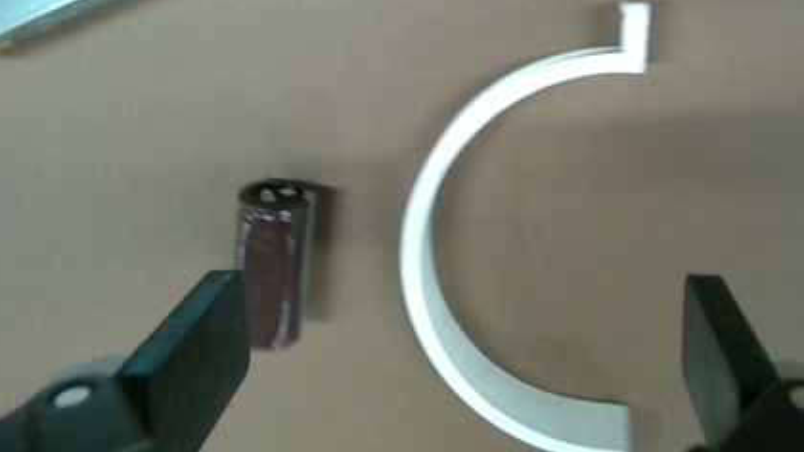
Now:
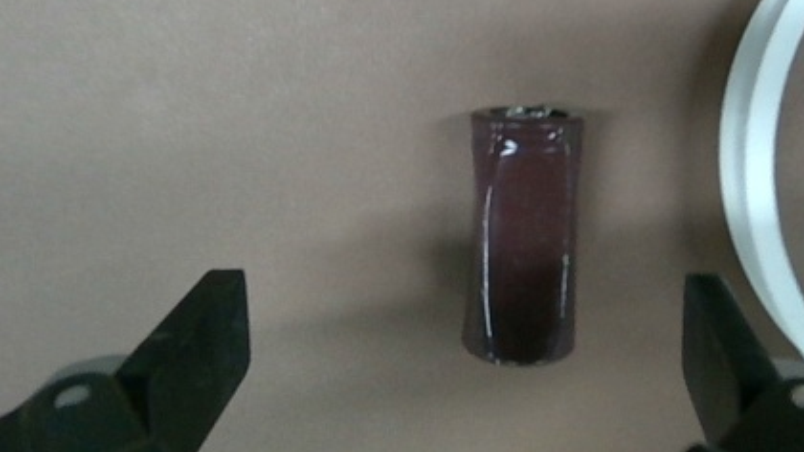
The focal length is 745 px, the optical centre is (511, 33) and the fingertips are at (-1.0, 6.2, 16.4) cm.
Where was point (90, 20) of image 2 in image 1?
[6, 92]
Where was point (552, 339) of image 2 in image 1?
[280, 338]
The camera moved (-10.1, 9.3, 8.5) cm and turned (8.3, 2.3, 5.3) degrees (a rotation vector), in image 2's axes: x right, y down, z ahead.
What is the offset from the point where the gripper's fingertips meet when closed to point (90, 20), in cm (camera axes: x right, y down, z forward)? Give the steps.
Same point in image 1: (6, 92)
Lens distortion: small
Without the rotation = (6, 92) rotated by (-8.3, -2.3, -5.3) degrees = (-40, 257)
Shift in y = 257 − 20 = 237 px
Pixels from centre = 257 − 33 = 224 px
Depth = (focal length × move down − pixels from centre × move ahead) ÷ shift = (745 × 9.3 − 224 × 8.5) ÷ 237 = (6928.5 − 1904) ÷ 237 = 5024.5 ÷ 237 = 21.2 cm
Right of the camera = (x − centre x) × depth ÷ focal length = (90 − 511) × 21.2 ÷ 745 = -12.0 cm
Down from the camera = (y − centre y) × depth ÷ focal length = (20 − 33) × 21.2 ÷ 745 = -0.4 cm
From the fingertips = (right, down, depth) − fingertips = (-12.0, -0.4, 21.2) − (-1.0, 6.2, 16.4) = (-11.0, -6.6, 4.8) cm
Between the fingers? no
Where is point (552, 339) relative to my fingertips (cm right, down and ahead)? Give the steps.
Same point in image 1: (280, 338)
Lens distortion: small
Without the rotation = (280, 338) rotated by (-8.3, -2.3, -5.3) degrees = (265, 502)
Shift in x = 265 − 552 = -287 px
Pixels from centre = 265 − 511 = -246 px
Depth = (focal length × move right − pixels from centre × move ahead) ÷ shift = (745 × (-10.1) − (-246) × 8.5) ÷ (-287) = (-7524.5 − (-2091)) ÷ (-287) = -5433.5 ÷ (-287) = 18.9 cm
Right of the camera = (x − centre x) × depth ÷ focal length = (552 − 511) × 18.9 ÷ 745 = 1.0 cm
Down from the camera = (y − centre y) × depth ÷ focal length = (339 − 33) × 18.9 ÷ 745 = 7.8 cm
From the fingertips = (right, down, depth) − fingertips = (1.0, 7.8, 18.9) − (-1.0, 6.2, 16.4) = (2.0, 1.6, 2.5) cm
Between the fingers? no
